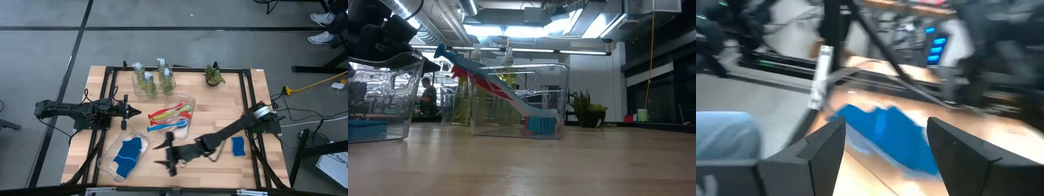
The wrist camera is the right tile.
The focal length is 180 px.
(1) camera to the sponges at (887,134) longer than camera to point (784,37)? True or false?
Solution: false
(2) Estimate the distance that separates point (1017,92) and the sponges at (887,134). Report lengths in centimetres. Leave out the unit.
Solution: 21.6
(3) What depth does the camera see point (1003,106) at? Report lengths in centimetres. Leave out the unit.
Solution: 44.7
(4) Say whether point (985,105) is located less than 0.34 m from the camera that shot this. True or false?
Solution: false
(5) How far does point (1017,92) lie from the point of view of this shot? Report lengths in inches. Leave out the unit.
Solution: 10.0
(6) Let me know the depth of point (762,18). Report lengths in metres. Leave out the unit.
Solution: 0.452
